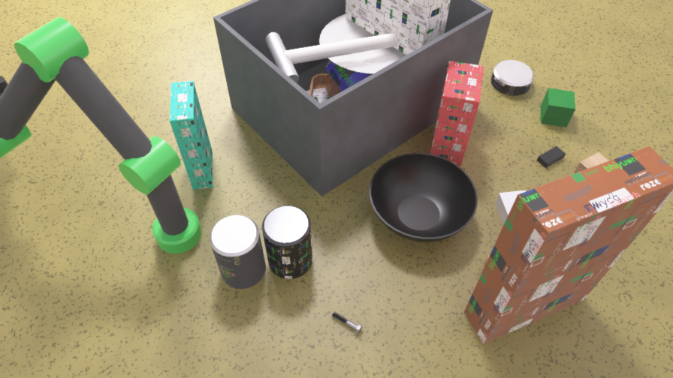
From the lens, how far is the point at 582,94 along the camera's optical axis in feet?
3.766

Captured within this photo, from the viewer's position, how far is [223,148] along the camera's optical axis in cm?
104.5

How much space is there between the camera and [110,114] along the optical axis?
0.717m

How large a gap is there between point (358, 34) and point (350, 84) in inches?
4.49

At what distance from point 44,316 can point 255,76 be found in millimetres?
513

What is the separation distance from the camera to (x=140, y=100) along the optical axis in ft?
3.697

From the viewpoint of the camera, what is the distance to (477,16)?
0.947 metres

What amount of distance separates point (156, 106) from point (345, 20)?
0.433 meters

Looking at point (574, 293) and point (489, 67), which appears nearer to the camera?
point (574, 293)

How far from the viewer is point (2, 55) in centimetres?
121.6

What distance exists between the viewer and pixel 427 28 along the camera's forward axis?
94.6 cm

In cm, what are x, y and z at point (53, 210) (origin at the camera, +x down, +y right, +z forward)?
(3.8, -50.5, 95.3)

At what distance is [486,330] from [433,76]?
45.3 centimetres

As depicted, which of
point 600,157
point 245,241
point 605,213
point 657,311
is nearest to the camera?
point 605,213

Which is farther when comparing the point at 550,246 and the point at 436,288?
the point at 436,288

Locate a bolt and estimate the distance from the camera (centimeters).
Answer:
[348,322], 81.6 centimeters

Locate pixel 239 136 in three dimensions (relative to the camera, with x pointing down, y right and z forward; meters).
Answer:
(-0.106, -0.193, 1.066)

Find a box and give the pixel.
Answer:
[565, 240]

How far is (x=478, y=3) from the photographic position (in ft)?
3.187
